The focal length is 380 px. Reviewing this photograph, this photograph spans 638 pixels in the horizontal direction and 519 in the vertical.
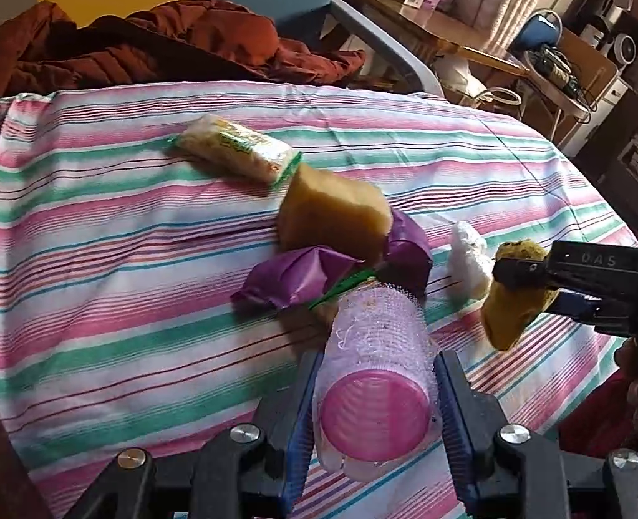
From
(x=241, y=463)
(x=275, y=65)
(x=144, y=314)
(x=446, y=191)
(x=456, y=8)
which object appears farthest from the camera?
(x=456, y=8)

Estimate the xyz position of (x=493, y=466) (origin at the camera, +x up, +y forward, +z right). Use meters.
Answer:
(-0.043, 0.065, 0.034)

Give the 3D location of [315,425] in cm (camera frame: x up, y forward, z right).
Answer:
(-4.3, 9.4, -0.2)

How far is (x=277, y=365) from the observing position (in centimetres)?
22.3

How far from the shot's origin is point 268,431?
0.079 meters

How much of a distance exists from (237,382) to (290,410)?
13.2cm

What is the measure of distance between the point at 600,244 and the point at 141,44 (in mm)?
548

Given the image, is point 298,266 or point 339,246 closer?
point 298,266

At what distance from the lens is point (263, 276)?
0.747 ft

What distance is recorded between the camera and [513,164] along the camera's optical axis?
526mm

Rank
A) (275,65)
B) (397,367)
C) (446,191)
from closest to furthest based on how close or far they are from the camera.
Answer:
(397,367)
(446,191)
(275,65)

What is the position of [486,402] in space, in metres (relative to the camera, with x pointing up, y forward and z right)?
(-0.035, 0.082, 0.040)

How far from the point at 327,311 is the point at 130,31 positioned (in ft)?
1.518

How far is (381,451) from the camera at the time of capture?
8.9 cm

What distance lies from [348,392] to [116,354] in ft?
0.534

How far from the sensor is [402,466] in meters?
0.196

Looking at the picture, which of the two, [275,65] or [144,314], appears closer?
[144,314]

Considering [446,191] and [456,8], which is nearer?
[446,191]

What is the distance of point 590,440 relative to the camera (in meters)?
0.207

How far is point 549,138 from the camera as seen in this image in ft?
5.819

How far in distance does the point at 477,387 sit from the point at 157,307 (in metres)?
0.224

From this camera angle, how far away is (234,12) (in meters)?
0.480

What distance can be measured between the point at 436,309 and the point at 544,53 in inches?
72.49
